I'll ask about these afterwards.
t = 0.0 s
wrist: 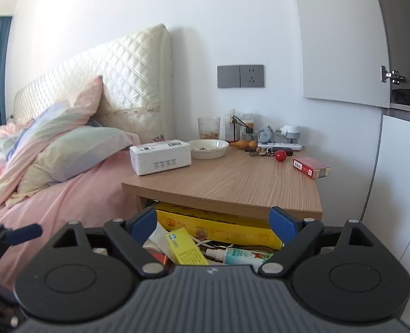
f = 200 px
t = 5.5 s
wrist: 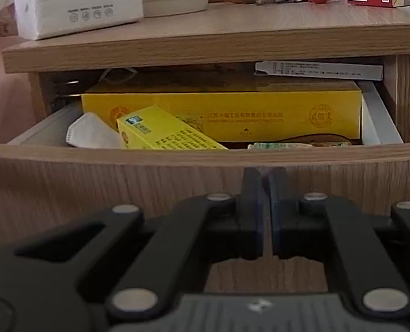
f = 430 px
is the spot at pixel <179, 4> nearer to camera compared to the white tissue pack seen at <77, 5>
no

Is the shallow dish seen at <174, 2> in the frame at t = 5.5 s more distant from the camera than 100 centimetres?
no

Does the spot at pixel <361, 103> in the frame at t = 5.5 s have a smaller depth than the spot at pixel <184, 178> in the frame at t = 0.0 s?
yes

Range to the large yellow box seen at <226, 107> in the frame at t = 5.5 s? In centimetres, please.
38.5

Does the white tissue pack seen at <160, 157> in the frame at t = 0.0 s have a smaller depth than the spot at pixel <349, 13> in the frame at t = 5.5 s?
no

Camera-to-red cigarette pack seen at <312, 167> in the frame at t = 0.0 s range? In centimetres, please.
40.1

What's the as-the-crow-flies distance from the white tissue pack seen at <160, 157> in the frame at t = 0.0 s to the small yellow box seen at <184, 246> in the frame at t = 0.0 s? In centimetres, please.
22.0

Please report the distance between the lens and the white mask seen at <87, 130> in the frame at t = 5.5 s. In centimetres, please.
37.9

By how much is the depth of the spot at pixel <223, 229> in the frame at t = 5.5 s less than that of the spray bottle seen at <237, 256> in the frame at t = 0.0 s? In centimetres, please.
25.3

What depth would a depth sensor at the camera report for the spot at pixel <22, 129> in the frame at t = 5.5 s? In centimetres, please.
53.9

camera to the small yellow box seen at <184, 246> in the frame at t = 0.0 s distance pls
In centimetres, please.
32.7

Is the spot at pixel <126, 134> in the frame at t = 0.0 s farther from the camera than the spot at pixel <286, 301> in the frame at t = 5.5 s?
yes

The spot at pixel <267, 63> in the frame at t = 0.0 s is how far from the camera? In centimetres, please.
64.1

